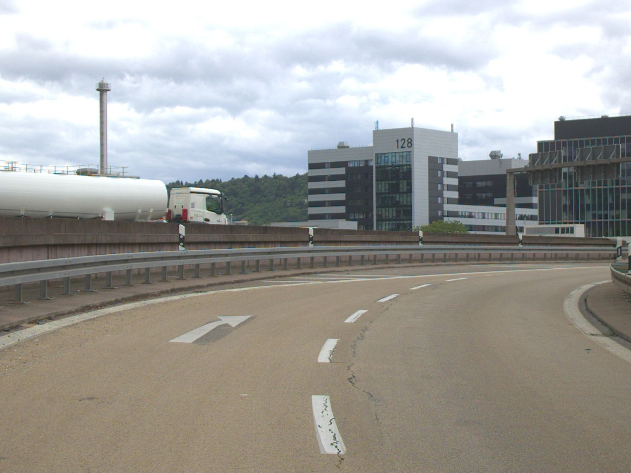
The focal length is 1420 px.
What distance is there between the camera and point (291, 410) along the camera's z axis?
37.6 feet

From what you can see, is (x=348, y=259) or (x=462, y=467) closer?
(x=462, y=467)

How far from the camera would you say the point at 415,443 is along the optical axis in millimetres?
9945

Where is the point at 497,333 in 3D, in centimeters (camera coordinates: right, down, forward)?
(263, 140, 2048)

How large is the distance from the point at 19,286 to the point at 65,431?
9667mm

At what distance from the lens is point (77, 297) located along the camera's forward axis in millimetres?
23145

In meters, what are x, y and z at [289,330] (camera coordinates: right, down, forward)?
(-0.36, 1.29, 19.45)

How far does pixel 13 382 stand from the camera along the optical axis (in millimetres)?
12462

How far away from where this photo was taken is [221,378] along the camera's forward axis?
44.4 feet

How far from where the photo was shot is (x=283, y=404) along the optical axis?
38.8ft

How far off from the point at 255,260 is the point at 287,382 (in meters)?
23.5

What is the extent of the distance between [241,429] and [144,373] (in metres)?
3.46

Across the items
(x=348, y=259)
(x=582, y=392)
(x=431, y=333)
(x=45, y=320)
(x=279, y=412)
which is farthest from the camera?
(x=348, y=259)

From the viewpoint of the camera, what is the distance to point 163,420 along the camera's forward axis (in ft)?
35.0

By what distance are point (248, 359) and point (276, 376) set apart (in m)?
1.69

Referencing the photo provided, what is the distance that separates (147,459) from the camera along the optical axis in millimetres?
8923

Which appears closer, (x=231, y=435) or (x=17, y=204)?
(x=231, y=435)

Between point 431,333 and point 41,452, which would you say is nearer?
point 41,452

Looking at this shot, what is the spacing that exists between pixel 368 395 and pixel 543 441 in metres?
2.74

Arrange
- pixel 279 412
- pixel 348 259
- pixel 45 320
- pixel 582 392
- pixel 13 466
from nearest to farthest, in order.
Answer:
pixel 13 466
pixel 279 412
pixel 582 392
pixel 45 320
pixel 348 259

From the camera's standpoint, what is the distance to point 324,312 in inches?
922

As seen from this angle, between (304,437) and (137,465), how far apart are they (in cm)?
167

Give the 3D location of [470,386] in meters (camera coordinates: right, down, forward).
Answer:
(1.50, 1.44, 13.72)
